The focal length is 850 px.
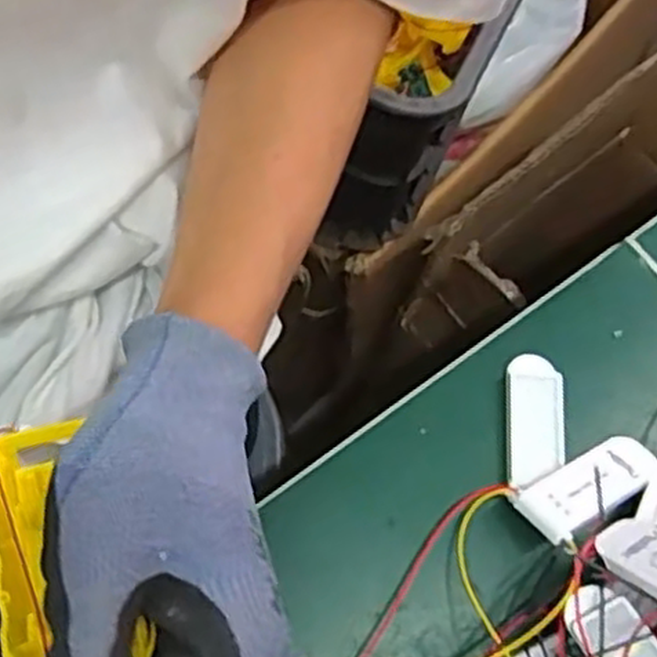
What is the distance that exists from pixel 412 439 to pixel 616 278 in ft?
0.364

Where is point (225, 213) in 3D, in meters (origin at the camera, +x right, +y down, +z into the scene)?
(-0.038, -0.041, 0.305)

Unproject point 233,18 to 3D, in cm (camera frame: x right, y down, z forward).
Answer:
(-3.9, -12.6, 34.6)

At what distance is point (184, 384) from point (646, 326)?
0.195 metres

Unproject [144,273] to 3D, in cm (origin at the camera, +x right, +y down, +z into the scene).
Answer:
(-9.3, -2.7, 42.0)

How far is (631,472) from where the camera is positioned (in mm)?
317

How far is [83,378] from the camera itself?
39.4 centimetres

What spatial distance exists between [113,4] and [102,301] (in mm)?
141

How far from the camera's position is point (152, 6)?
1.100 ft

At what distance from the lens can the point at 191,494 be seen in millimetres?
238

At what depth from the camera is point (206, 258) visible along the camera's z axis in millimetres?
296

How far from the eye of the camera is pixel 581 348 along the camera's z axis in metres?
0.346

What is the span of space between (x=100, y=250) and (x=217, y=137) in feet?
0.279

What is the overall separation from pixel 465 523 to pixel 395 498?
0.026 metres

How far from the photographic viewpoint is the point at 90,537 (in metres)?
0.225

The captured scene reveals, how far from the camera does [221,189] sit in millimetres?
312

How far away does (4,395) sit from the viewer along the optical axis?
39.8 centimetres
